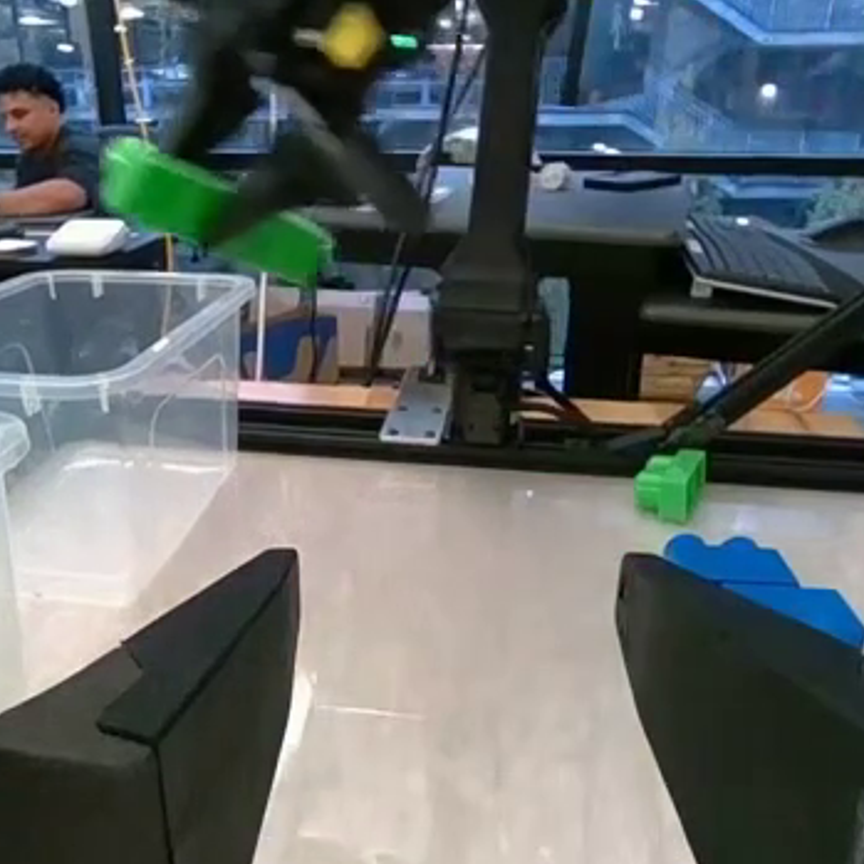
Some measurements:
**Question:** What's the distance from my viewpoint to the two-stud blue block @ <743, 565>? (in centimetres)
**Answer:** approximately 45.8 cm

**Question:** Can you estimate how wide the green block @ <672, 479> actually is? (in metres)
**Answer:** approximately 0.049 m

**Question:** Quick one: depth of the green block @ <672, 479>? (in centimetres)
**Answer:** approximately 56.6 cm

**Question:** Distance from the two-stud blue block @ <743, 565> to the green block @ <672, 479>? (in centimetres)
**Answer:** approximately 11.7 cm

